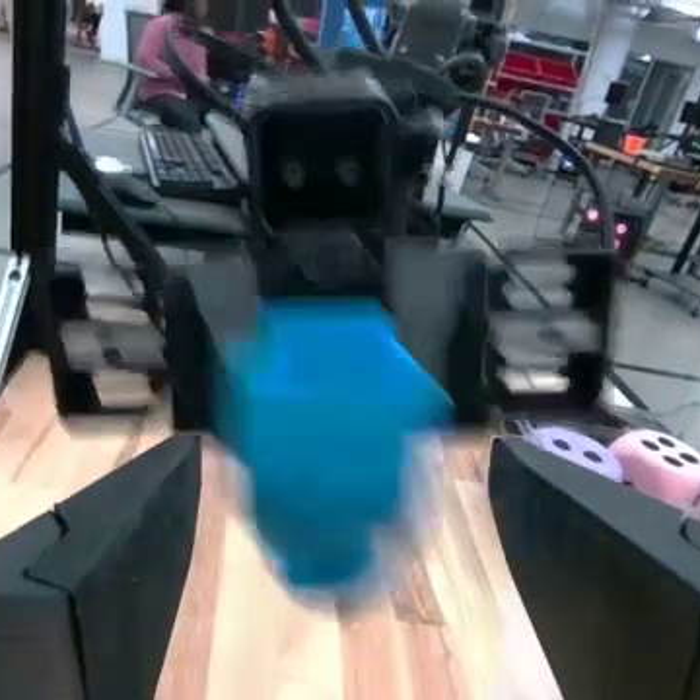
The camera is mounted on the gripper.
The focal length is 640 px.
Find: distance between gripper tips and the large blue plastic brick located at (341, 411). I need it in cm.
Something like 1.2 cm.
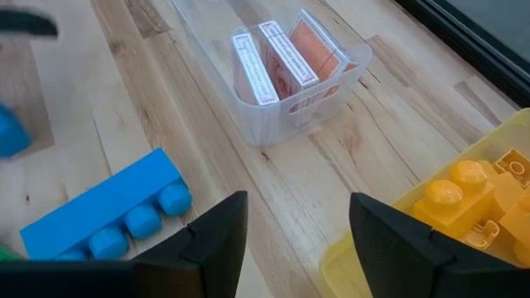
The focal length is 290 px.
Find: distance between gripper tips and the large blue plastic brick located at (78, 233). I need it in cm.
Something like 21.6 cm.
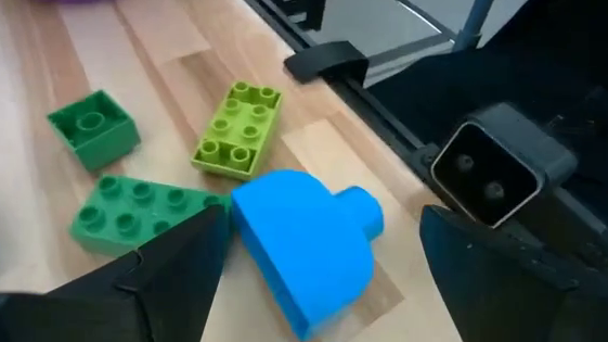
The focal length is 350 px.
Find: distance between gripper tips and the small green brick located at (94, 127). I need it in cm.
Something like 13.9 cm.
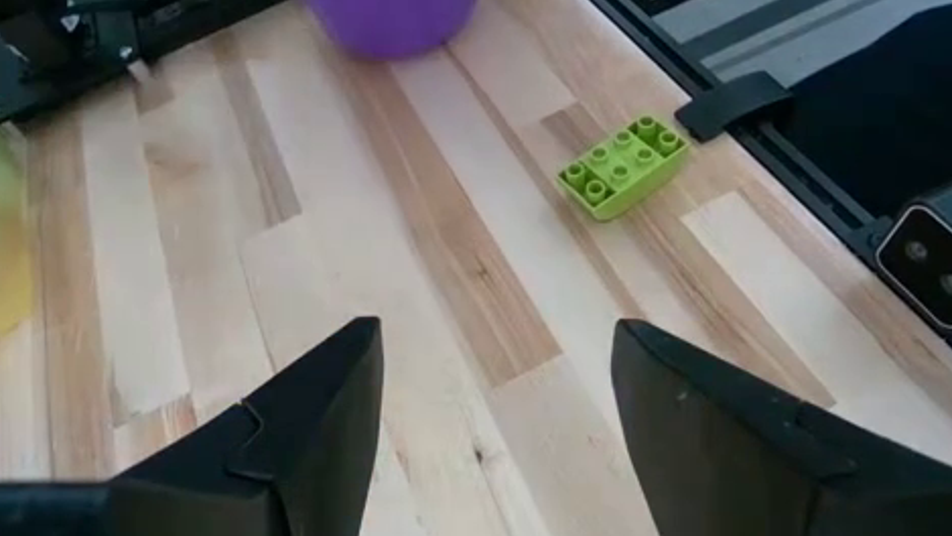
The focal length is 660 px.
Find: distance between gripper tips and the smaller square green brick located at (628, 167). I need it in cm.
Something like 24.6 cm.
